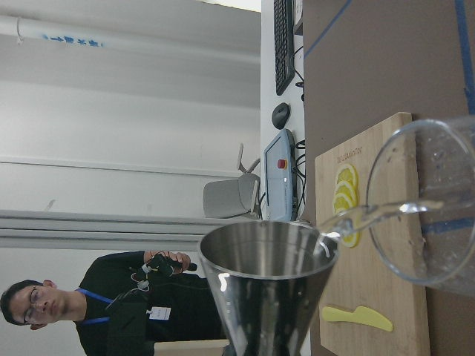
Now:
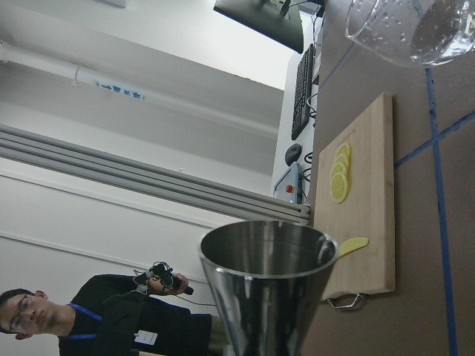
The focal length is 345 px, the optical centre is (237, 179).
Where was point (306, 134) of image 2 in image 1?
[293, 92]
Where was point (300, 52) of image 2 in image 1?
out of view
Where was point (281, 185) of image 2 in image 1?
[271, 153]
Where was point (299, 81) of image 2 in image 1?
[277, 19]
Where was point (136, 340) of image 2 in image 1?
[151, 317]
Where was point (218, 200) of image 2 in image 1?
hidden
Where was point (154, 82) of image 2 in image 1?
[109, 24]
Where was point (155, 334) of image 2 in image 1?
[168, 309]
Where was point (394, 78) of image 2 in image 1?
[414, 87]
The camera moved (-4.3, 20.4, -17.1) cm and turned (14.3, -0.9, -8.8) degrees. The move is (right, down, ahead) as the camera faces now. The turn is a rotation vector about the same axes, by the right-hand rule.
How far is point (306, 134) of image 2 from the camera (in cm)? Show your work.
Match in image 1: (293, 92)
Lens distortion: small
Corrected for the turn = (293, 92) rotated by (-14.3, 0.9, 8.8) degrees = (303, 189)
Disparity in y = 189 - 134 = 55 px
Pixels from centre = 189 - 179 = 10 px
Depth = (focal length × move down - pixels from centre × move ahead) / disparity = (345 × 20.4 - 10 × (-17.1)) / 55 = (7038 - (-171)) / 55 = 7209 / 55 = 131.1 cm
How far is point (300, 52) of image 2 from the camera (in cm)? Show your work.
Match in image 1: out of view, so can't triangulate
Estimated depth ≈ 113.6 cm
